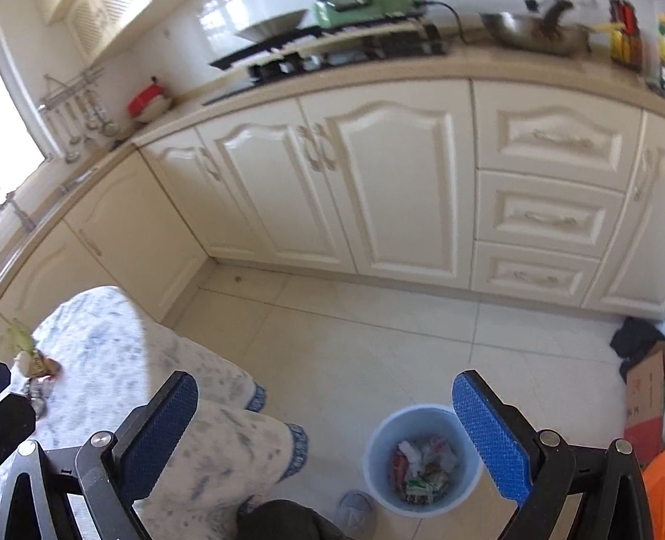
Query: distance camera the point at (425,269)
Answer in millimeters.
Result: 960 mm
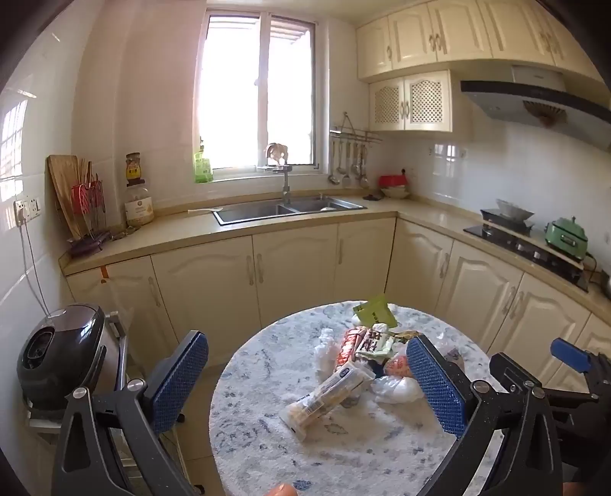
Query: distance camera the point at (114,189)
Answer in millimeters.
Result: 862 mm
